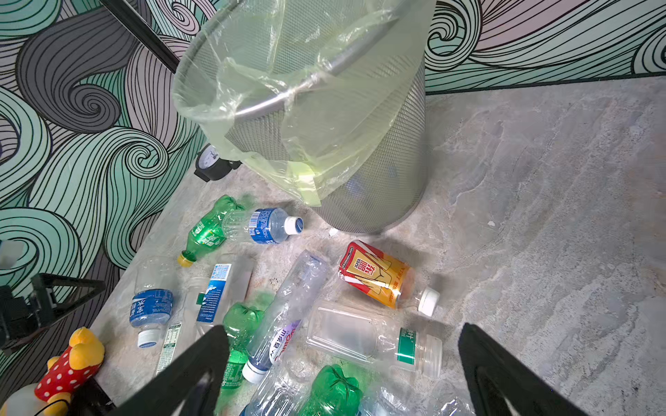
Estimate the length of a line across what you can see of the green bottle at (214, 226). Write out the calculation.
Physical size ≈ 16.7 cm
Edge pixels: (181, 265), (236, 202)
Apparent size = √((236 − 181)² + (265 − 202)²) = 84 px
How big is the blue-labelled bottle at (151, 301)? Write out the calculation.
Physical size ≈ 20.5 cm
Edge pixels: (145, 347), (159, 256)
Apparent size = √((159 − 145)² + (347 − 256)²) = 92 px
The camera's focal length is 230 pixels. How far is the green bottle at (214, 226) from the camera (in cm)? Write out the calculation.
Depth = focal length × physical size ÷ apparent size = 230 × 16.7 ÷ 84 = 45.7 cm
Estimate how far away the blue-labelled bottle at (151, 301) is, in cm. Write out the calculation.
Depth = focal length × physical size ÷ apparent size = 230 × 20.5 ÷ 92 = 51.2 cm
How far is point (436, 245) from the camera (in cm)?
34.9
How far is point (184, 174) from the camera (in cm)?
76.1
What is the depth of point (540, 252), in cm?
29.7
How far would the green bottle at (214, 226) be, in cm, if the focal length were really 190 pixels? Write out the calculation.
Depth = focal length × physical size ÷ apparent size = 190 × 16.7 ÷ 84 = 37.8 cm
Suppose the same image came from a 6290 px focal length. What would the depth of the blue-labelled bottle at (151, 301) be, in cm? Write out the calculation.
Depth = focal length × physical size ÷ apparent size = 6290 × 20.5 ÷ 92 = 1401.6 cm
